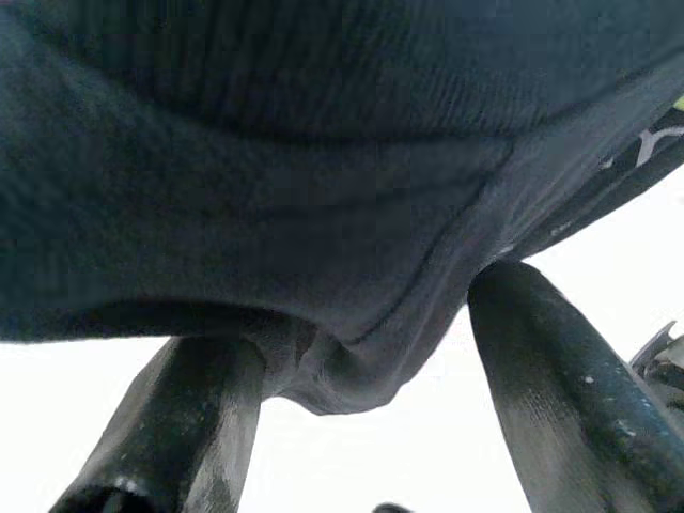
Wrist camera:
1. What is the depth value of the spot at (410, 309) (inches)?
3.2
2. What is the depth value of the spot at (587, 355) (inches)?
2.4
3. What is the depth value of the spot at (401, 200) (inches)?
2.4
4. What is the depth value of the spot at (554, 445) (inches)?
2.4
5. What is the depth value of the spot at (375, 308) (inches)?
2.9
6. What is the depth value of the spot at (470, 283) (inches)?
3.5
